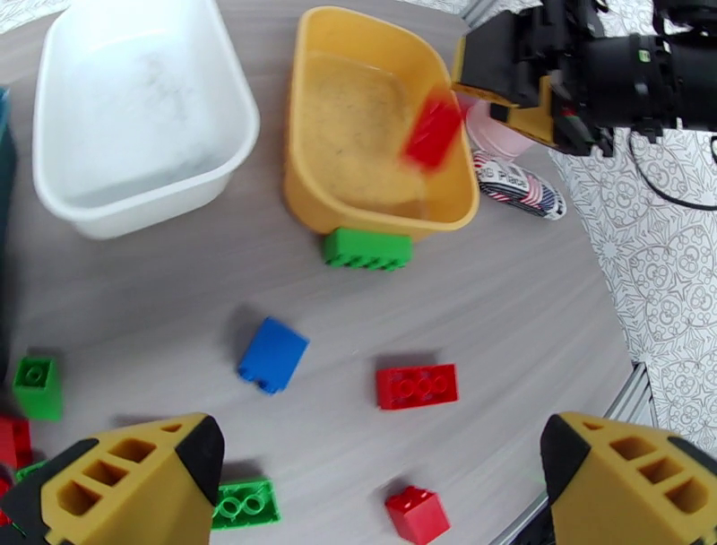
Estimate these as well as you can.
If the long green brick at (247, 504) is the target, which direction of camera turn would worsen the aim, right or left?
Right.
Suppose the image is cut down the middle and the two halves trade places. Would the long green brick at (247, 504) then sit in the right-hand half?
Yes.
